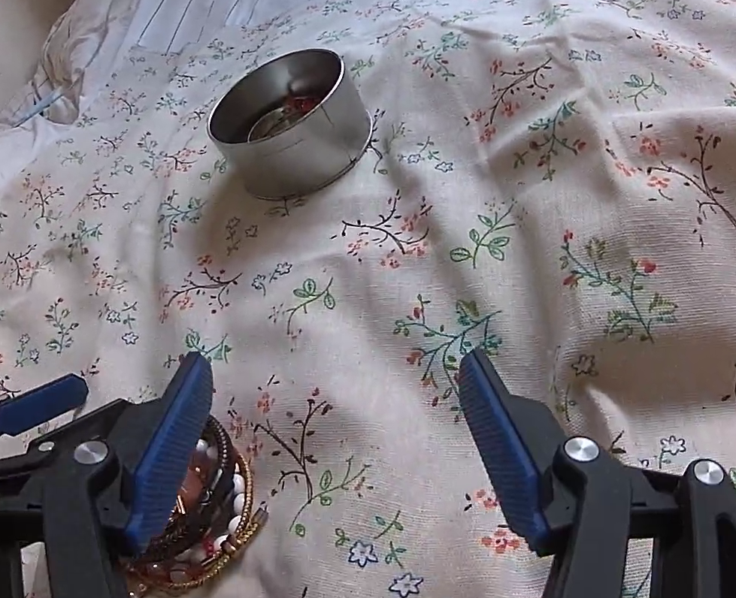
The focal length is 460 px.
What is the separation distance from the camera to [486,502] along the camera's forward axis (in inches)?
5.48

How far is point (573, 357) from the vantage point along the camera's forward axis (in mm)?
143

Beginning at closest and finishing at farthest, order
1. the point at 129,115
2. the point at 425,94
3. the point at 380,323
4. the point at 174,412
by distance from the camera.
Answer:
the point at 174,412, the point at 380,323, the point at 425,94, the point at 129,115

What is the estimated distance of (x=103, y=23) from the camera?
1.914 feet

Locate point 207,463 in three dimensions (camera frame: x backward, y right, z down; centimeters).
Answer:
(-17.3, -6.4, 6.9)

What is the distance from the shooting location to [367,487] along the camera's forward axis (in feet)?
0.498

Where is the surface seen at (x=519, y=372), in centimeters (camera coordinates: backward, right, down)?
(-16.5, 5.7, 2.8)

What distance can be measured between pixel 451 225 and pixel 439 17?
198 mm

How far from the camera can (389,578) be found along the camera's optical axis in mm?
125

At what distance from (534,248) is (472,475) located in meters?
0.092

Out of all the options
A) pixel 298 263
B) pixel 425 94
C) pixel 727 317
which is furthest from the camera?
pixel 425 94

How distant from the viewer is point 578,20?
211mm

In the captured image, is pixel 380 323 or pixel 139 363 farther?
pixel 139 363

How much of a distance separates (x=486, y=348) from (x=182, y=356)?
154mm

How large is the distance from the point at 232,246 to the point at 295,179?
56 millimetres

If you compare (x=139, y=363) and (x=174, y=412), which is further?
(x=139, y=363)

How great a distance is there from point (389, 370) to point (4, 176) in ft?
1.686

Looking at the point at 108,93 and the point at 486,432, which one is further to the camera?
the point at 108,93

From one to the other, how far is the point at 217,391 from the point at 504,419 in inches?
6.32

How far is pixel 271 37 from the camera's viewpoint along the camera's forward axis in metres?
0.461

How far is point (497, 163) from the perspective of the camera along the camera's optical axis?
0.718ft

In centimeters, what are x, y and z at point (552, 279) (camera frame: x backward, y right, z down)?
(-16.3, 6.9, -0.6)

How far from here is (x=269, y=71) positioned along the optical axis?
0.968ft
